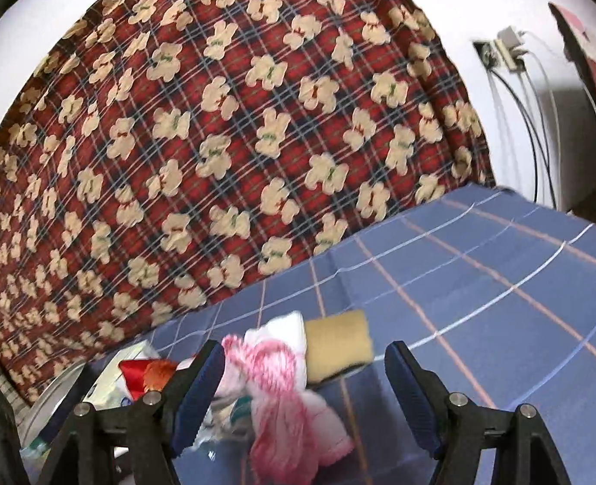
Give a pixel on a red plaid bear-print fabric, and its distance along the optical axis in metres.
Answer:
(213,148), 0.414 metres

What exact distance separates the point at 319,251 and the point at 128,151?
40.1cm

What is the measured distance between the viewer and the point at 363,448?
129 mm

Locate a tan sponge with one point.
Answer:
(339,344)

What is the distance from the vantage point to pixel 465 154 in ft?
1.373

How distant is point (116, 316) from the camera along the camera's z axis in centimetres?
47.6

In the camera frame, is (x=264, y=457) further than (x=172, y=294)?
No

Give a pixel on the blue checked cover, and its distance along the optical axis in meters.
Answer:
(495, 314), 0.172 meters

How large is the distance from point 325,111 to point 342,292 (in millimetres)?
300

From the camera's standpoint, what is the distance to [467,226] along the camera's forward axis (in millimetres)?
320

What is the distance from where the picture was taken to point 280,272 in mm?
482

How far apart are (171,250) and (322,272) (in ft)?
0.915

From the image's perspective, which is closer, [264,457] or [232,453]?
[264,457]

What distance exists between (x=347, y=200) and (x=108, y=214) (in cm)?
44.8

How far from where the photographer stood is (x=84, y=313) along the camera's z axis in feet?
1.513

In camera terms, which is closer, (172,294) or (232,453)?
(232,453)

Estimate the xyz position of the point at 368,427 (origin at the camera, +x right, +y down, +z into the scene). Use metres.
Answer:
(0.048, 0.124, 0.143)

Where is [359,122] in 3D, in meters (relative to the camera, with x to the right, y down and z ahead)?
(0.105, -0.211, 0.419)

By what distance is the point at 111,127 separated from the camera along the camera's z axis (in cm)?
36.2

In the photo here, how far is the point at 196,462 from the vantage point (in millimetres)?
159
